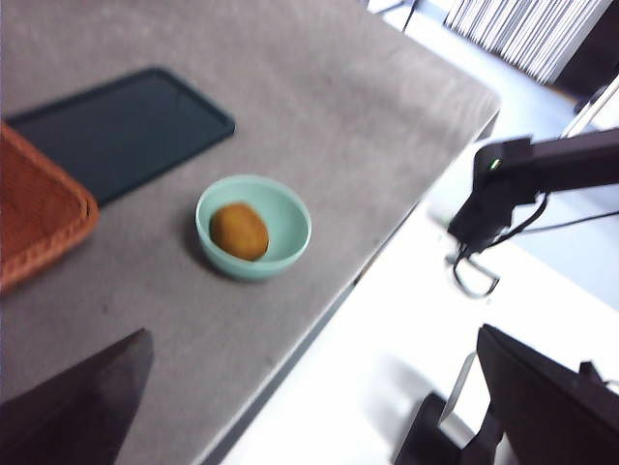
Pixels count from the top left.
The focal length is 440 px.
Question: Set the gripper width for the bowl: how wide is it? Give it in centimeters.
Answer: 12.1 cm

